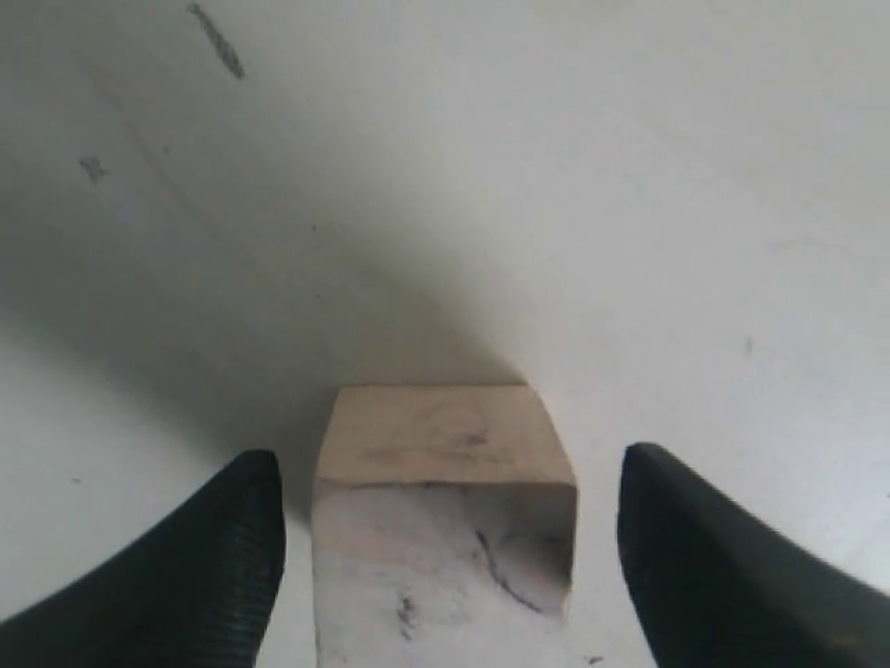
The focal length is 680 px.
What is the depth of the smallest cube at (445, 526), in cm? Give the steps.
Actual size ~ 4.0 cm
Edges: (312, 526), (576, 526)
Size in the image = 576 - 312 = 264 px
Depth = focal length * actual size / size in the image = 680 * 4.0 / 264 = 10.3 cm
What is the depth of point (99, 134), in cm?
12.4
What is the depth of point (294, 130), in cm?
12.5
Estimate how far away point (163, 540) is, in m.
0.09
